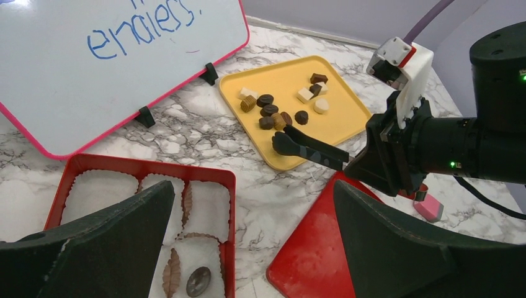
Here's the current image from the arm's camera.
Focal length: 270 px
Which horizontal direction in the frame leads the red box located at 82,162 to the dark chocolate located at 265,99?
right
Is 20 in of forward travel too little to carry the fingertips to the point where they line up with the dark chocolate located at 265,99?
no
Against the red box located at 82,162 as a reference, what is the depth of the dark chocolate located at 265,99 relative to the camera? Answer farther or closer.
farther
Does the red box located at 82,162 need to move down or up in the image so that it reaches the dark chocolate located at 265,99?
up
